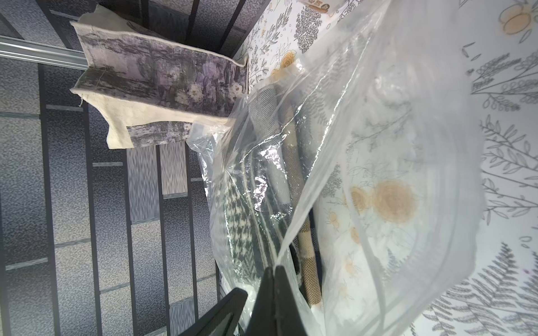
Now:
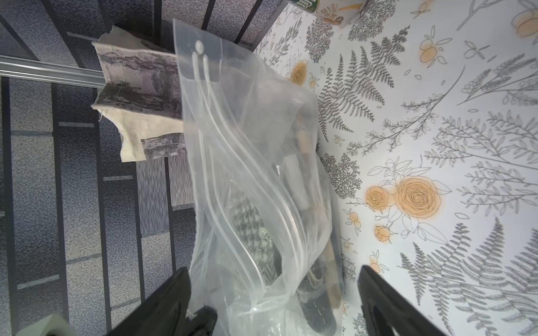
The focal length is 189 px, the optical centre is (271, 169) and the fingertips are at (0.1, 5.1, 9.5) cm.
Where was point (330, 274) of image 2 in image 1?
[309, 271]
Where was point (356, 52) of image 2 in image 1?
[343, 43]
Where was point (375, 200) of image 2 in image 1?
[354, 201]
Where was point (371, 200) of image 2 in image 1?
[349, 201]
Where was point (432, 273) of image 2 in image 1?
[403, 278]
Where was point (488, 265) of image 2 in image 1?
[457, 275]
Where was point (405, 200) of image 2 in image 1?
[381, 204]
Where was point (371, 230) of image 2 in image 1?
[348, 231]
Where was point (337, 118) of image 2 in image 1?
[321, 113]
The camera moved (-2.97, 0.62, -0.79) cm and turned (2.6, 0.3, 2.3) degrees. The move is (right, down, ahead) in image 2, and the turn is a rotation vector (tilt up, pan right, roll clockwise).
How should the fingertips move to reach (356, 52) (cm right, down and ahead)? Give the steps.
In image 1: (343, 43)
Lens distortion: small
With the camera's turn undone = (343, 43) rotated by (-2.6, -0.3, -2.3) degrees = (335, 53)
Parallax in x = 335 - 356 = -21 px
Pixels from centre = 335 - 271 = 64 px
Depth = (focal length * move right - pixels from centre * move ahead) / parallax = (189 * (-2.97) - 64 * (-0.79)) / (-21) = (-561.33 - (-50.56)) / (-21) = -510.77 / (-21) = 24.3 cm
Right of the camera ≈ 11.0 cm
Down from the camera ≈ -14.1 cm
From the fingertips = (right, down, depth) - fingertips = (11.0, -14.1, 24.3) - (0.1, 5.1, 9.5) = (10.9, -19.2, 14.8) cm
Between the fingers? no
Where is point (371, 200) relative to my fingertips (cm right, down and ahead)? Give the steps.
In image 1: (349, 201)
Lens distortion: small
With the camera's turn undone = (349, 201) rotated by (-2.6, -0.3, -2.3) degrees = (350, 207)
Parallax in x = 350 - 371 = -21 px
Pixels from centre = 350 - 271 = 79 px
Depth = (focal length * move right - pixels from centre * move ahead) / parallax = (189 * (-2.97) - 79 * (-0.79)) / (-21) = (-561.33 - (-62.41)) / (-21) = -498.92 / (-21) = 23.8 cm
Right of the camera ≈ 12.6 cm
Down from the camera ≈ 3.6 cm
From the fingertips = (right, down, depth) - fingertips = (12.6, 3.6, 23.8) - (0.1, 5.1, 9.5) = (12.5, -1.5, 14.3) cm
Between the fingers? no
